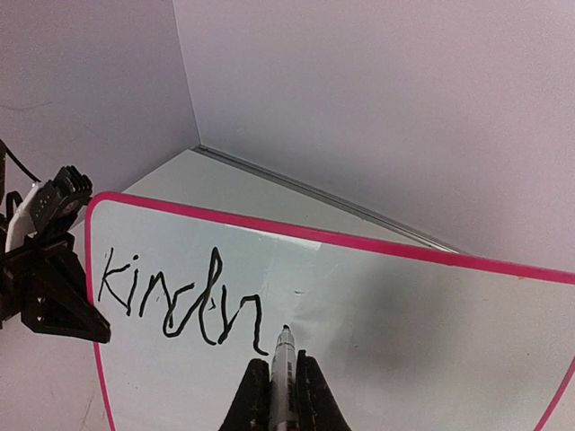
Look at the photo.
Operator: Judging by depth only, is pixel [496, 22] nearer to the viewer than pixel [260, 113]?
Robot: yes
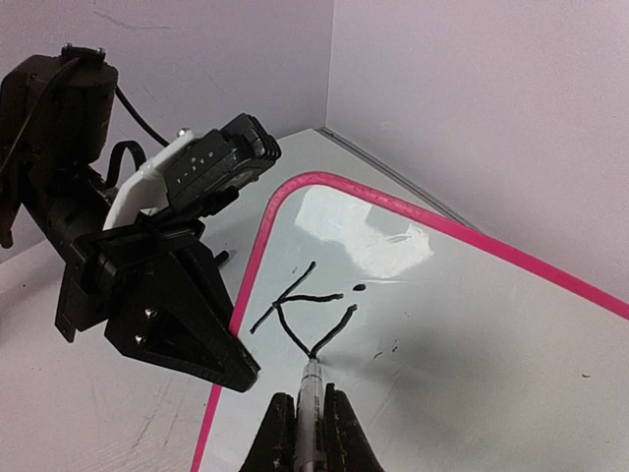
Operator: Judging by depth only, is pixel [479, 410] nearer to the viewer than pixel [27, 201]?
Robot: yes
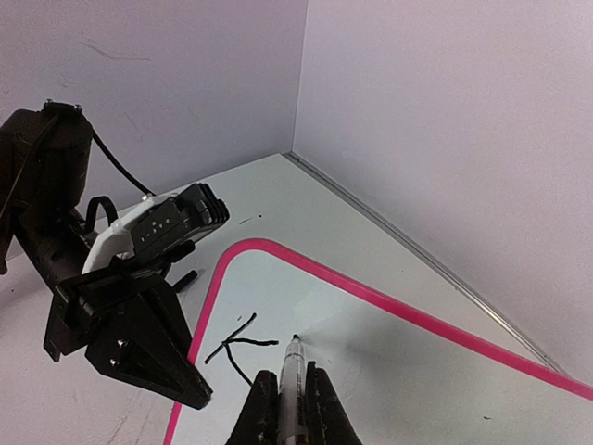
Operator: Judging by depth only, is pixel [344, 88] nearer to the viewer than pixel [272, 117]?
Robot: yes
